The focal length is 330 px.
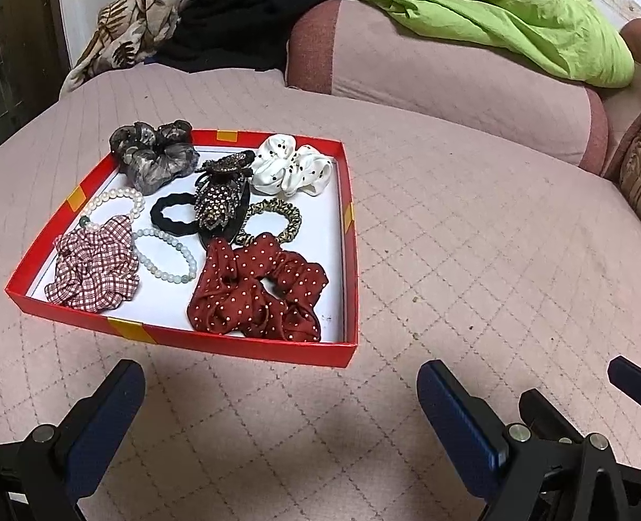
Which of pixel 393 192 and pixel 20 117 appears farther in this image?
pixel 20 117

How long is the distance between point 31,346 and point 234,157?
229 millimetres

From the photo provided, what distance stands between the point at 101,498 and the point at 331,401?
154mm

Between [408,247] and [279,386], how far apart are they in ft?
0.575

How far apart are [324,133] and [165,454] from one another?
423 millimetres

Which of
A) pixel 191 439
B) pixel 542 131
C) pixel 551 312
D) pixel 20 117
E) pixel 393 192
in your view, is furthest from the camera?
pixel 20 117

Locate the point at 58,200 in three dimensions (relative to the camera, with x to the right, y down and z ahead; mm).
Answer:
(-296, -73, 280)

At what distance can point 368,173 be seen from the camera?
14.75 inches

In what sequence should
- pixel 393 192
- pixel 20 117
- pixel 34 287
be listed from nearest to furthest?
pixel 34 287 < pixel 393 192 < pixel 20 117

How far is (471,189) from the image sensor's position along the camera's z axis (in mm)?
389

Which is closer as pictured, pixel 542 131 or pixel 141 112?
pixel 141 112

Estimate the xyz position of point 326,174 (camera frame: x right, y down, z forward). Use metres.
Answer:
(0.006, -0.082, 0.304)

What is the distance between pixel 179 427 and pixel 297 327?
3.62 inches

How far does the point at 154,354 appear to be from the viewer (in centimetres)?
18.5

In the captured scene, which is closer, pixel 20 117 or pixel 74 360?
pixel 74 360

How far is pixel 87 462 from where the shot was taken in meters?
0.054

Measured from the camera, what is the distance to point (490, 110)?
56.6cm

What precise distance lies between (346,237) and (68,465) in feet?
0.781

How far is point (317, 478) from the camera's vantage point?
0.152 metres

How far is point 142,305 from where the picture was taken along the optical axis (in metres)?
0.205

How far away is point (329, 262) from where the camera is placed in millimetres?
260

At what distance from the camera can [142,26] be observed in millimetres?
554

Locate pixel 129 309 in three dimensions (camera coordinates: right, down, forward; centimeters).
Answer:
(-13.4, 3.4, 20.1)
